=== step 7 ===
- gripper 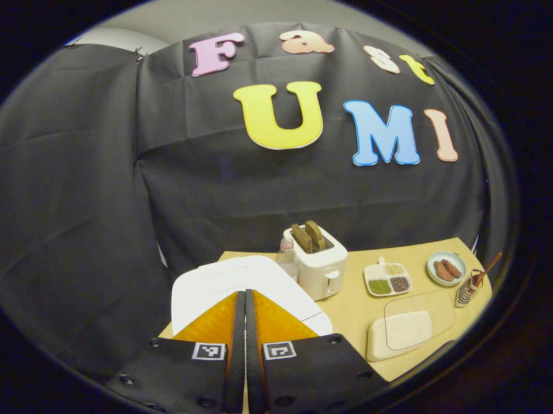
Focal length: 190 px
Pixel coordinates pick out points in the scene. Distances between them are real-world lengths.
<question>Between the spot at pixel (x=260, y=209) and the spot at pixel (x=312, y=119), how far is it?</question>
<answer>I get 0.474 meters.</answer>
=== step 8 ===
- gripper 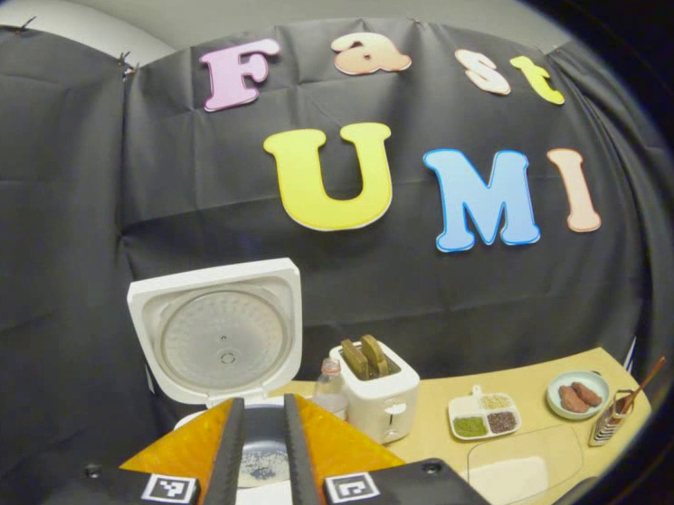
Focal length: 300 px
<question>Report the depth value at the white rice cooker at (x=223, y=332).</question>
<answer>Maybe 0.393 meters.</answer>
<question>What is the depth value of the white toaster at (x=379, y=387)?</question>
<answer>0.462 meters, roughly.</answer>
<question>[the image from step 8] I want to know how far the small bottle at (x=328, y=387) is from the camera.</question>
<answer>It's about 0.464 meters away.</answer>
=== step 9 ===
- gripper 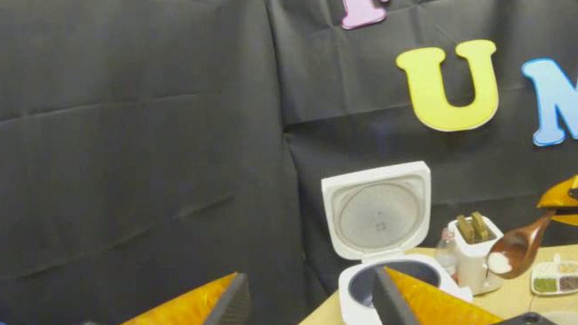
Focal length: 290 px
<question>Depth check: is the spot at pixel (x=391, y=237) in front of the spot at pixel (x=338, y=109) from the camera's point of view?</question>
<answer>yes</answer>
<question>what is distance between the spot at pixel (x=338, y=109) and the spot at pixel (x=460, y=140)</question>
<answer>approx 0.501 meters</answer>
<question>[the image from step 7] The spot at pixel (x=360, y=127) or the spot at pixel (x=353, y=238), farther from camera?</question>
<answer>The spot at pixel (x=353, y=238), it's more distant.</answer>
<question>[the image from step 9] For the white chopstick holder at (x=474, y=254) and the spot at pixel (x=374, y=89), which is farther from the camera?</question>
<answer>The spot at pixel (x=374, y=89), I'd say.</answer>
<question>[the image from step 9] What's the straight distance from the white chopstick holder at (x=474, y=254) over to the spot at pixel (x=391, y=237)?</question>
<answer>It's about 0.228 meters.</answer>
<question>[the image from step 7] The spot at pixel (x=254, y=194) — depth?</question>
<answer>Its depth is about 0.752 meters.</answer>
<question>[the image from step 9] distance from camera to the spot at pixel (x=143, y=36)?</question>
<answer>Approximately 0.743 meters.</answer>
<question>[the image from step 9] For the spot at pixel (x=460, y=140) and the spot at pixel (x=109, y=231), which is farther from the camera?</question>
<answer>The spot at pixel (x=460, y=140) is farther.</answer>
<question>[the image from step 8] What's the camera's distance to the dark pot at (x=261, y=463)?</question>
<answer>Close to 0.358 meters.</answer>
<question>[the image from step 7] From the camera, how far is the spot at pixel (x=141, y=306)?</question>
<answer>Roughly 0.574 meters.</answer>
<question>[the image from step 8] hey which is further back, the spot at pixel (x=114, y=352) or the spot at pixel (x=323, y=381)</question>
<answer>The spot at pixel (x=114, y=352) is further away.</answer>
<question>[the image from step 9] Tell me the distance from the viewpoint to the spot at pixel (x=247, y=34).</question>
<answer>Depth: 1.110 meters.</answer>
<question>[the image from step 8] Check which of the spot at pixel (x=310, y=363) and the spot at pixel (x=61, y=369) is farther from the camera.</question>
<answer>The spot at pixel (x=310, y=363), I'd say.</answer>
